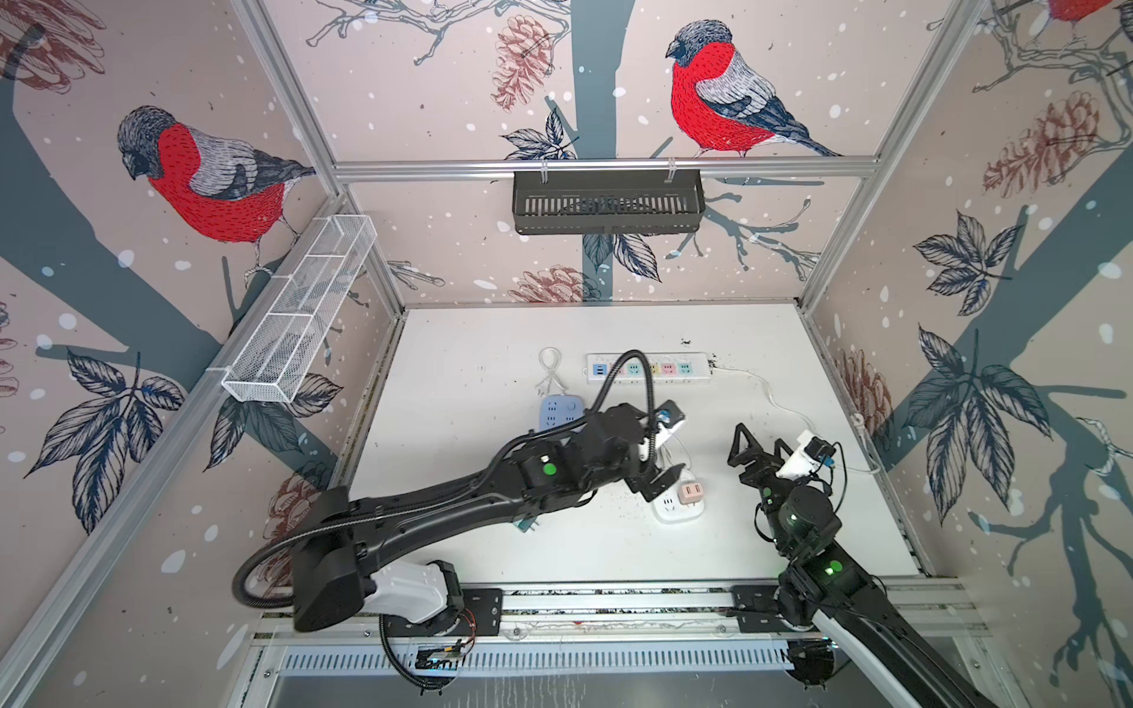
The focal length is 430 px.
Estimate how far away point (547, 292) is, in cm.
124.9
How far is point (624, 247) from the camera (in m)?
1.147
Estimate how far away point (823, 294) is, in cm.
120.5
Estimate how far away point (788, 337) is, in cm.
115.7
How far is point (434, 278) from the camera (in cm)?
120.9
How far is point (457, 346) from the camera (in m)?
1.150
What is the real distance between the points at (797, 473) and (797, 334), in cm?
57.3
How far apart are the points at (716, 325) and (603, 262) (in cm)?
35.6
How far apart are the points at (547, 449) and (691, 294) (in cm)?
82.7
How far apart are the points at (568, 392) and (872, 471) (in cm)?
68.0
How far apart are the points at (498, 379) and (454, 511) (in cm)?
62.0
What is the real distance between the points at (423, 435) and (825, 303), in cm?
111.5
